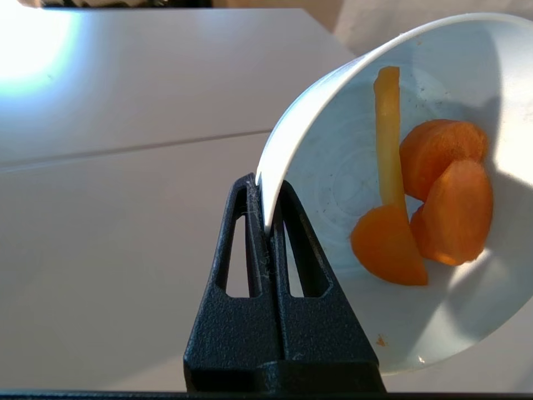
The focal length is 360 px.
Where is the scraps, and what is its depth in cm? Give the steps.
Position in the image: (434, 217)
Endpoints: (439, 261), (471, 159)
Apparent span = √((471 - 439)² + (261 - 159)²) = 107 px
Real span ≈ 5.0 cm
Depth = focal length · real span / apparent span = 360 · 5.0 / 107 = 16.8 cm
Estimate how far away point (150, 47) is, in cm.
53.0
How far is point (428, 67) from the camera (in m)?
0.150
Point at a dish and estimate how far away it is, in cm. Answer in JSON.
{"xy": [513, 138], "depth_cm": 16.2}
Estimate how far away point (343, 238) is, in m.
0.185
